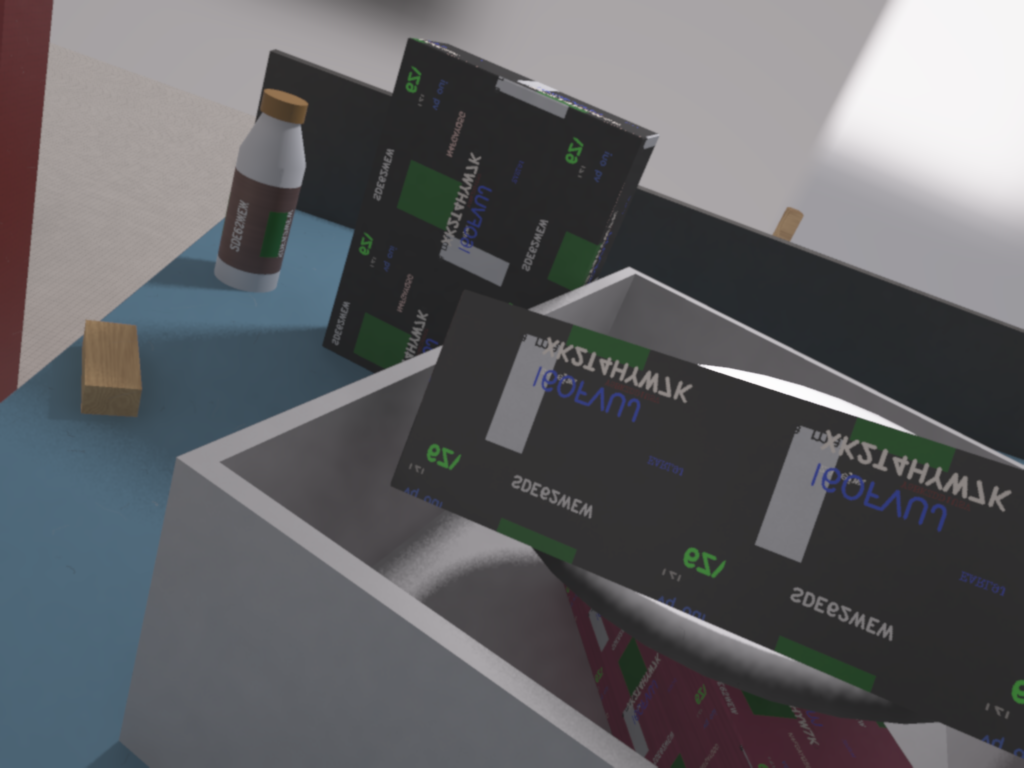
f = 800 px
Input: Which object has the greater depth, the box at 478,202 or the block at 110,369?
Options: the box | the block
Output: the box
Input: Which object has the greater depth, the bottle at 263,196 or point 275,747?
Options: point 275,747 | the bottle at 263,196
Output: the bottle at 263,196
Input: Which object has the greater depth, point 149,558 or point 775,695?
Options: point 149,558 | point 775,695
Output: point 149,558
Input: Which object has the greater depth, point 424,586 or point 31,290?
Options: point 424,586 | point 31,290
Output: point 31,290
